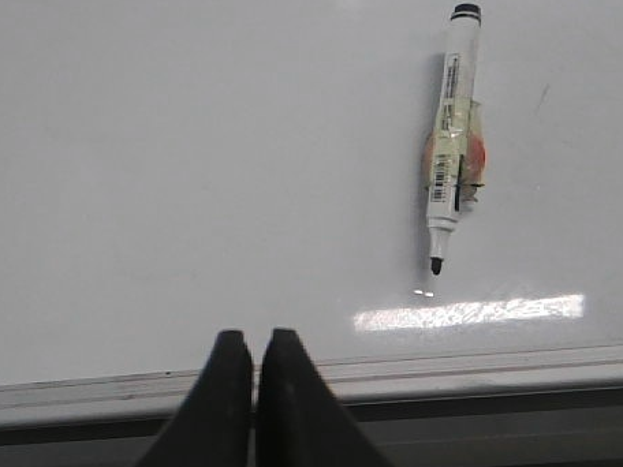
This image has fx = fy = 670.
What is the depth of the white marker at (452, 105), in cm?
34.0
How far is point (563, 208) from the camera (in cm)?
33.7
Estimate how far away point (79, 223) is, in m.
0.353
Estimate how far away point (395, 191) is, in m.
0.345
